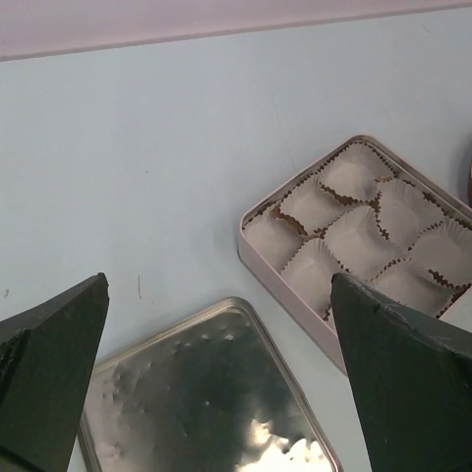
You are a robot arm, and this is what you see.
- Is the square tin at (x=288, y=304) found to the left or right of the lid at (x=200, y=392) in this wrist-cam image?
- Right.
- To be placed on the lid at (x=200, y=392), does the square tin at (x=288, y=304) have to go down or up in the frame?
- Down.
